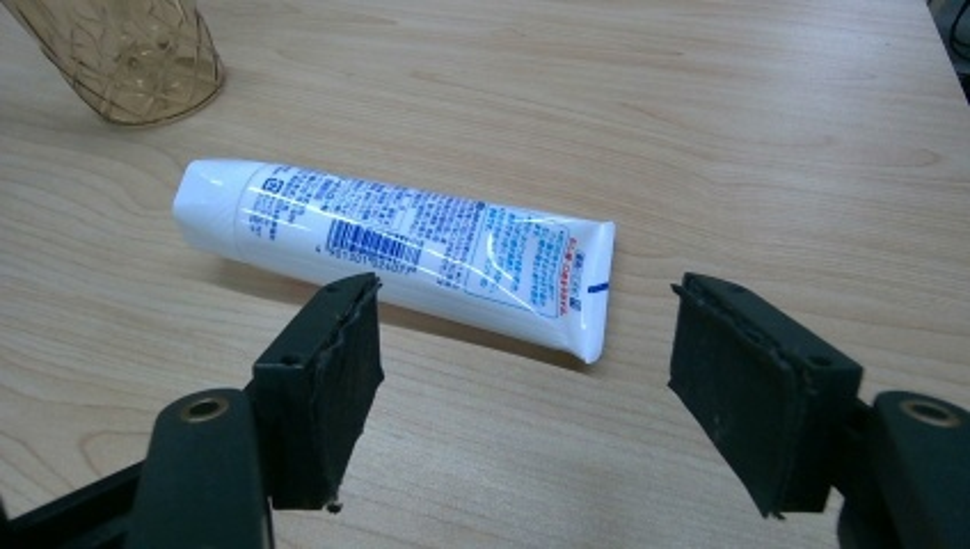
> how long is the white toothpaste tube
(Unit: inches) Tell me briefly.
It's 6.1 in long.
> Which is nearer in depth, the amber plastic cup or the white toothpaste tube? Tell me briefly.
That's the white toothpaste tube.
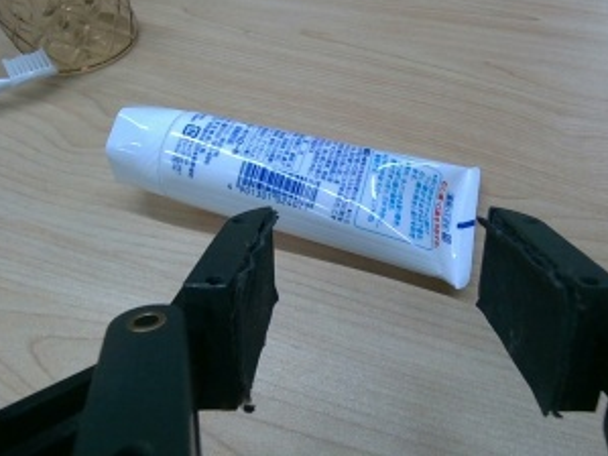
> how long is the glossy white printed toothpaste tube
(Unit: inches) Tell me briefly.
It's 6.1 in long.
